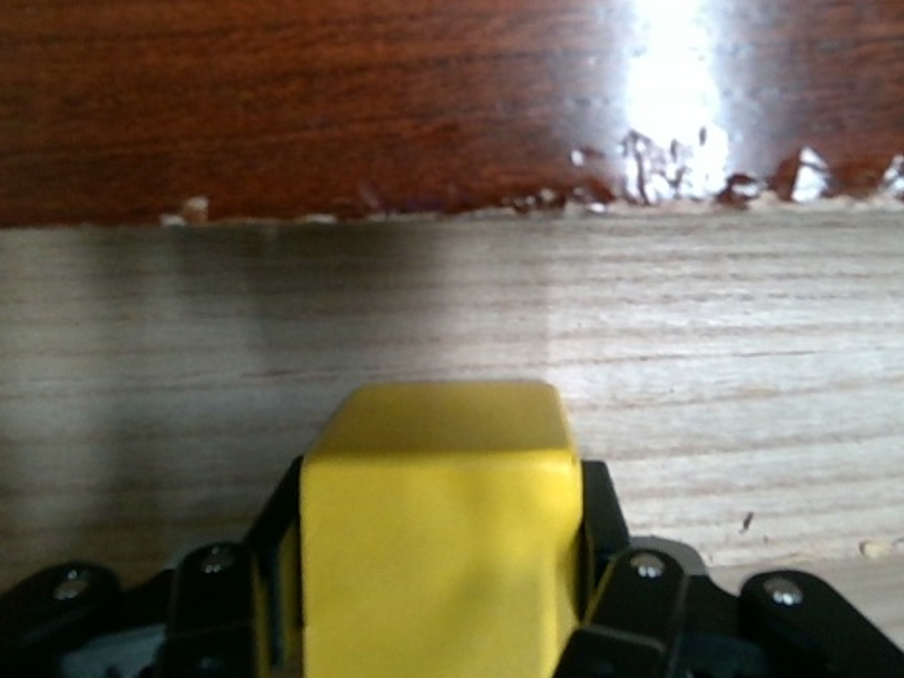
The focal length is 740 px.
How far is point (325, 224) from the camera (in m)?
0.176
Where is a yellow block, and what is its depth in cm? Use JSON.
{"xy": [442, 501], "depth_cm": 12.9}
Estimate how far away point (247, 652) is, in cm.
9.0
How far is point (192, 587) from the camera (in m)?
0.109
